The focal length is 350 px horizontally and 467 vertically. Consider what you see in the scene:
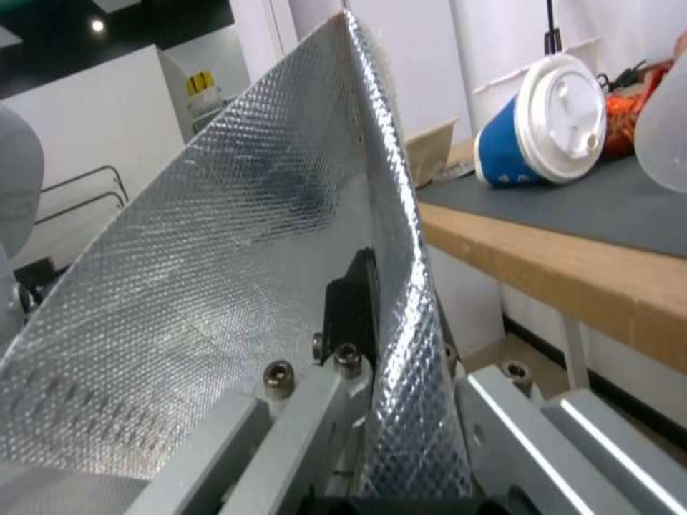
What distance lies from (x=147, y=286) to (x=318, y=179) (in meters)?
0.083

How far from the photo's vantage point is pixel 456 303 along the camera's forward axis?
149.6 centimetres

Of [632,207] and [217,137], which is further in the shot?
[632,207]

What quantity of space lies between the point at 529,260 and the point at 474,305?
137.4cm

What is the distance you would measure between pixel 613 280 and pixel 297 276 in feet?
0.496

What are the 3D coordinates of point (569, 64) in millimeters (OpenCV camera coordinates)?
(201, -130, 304)

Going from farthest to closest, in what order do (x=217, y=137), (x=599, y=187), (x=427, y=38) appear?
(x=427, y=38)
(x=599, y=187)
(x=217, y=137)

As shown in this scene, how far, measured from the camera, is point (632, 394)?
39.41 inches

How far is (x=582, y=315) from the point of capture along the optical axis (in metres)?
0.183

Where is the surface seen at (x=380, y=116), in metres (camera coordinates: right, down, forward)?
(0.013, -0.038, 0.122)

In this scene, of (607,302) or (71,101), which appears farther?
(71,101)

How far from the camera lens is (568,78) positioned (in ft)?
0.995

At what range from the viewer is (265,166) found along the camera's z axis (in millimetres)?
154

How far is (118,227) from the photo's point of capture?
0.146m

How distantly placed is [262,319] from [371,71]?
0.316ft

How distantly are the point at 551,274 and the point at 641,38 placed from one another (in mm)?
794

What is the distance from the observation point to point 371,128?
0.131m

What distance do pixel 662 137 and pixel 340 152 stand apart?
0.704 ft

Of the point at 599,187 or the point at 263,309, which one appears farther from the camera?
the point at 599,187

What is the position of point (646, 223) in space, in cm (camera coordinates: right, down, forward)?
(17.5, -1.6, 19.8)

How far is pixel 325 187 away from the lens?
0.160 meters

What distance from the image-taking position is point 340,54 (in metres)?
0.145

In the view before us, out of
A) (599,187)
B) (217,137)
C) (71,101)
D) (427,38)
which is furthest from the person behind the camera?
(71,101)
